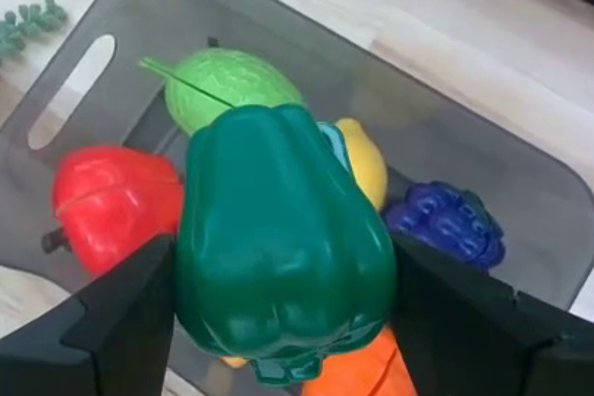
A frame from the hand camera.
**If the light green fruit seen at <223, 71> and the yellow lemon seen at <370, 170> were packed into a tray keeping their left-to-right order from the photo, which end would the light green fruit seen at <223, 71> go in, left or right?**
Left

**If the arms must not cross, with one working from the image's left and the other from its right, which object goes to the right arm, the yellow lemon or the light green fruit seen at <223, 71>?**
The yellow lemon

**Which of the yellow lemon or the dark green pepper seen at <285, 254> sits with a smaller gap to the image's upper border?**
The yellow lemon

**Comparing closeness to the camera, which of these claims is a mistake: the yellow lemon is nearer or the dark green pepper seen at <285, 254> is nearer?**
The yellow lemon is nearer

